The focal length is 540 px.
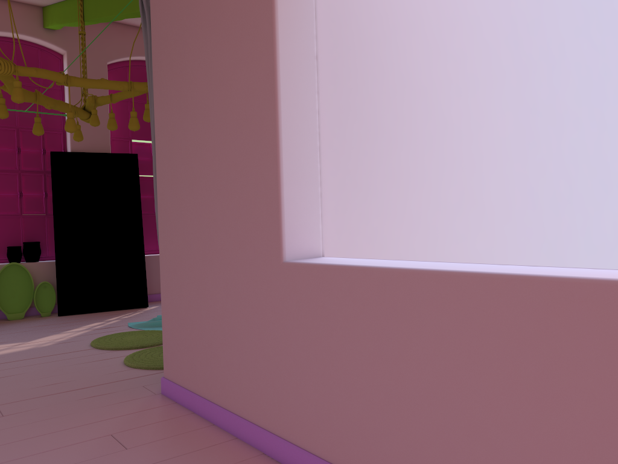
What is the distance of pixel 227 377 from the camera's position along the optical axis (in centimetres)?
285

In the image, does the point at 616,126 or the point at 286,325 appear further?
the point at 616,126

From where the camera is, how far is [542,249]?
3.93m

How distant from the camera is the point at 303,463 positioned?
2315 millimetres

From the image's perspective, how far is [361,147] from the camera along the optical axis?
111 inches

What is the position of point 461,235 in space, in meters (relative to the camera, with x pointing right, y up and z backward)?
(0.96, 0.02, -3.34)

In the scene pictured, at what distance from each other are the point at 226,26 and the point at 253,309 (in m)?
1.43

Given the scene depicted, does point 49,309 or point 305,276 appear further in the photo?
point 49,309

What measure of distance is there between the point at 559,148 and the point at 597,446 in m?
3.22

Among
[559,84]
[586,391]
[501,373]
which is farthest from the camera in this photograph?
[559,84]

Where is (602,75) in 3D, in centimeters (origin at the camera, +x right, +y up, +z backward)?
(248, 137, -453)

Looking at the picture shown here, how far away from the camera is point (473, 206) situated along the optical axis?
3415 mm

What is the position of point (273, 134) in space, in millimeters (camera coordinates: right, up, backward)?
(-163, 470, -2429)

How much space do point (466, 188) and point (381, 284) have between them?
1.68 metres

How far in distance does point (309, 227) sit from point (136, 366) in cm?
243

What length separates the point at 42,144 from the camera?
24.3 ft

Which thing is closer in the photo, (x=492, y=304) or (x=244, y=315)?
(x=492, y=304)

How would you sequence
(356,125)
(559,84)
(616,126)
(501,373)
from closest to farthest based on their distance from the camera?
(501,373) < (356,125) < (559,84) < (616,126)

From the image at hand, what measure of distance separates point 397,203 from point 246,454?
152cm

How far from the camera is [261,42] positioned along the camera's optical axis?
247 centimetres

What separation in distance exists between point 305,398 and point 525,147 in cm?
252

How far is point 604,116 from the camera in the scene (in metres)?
4.56

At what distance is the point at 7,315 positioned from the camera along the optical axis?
674 cm
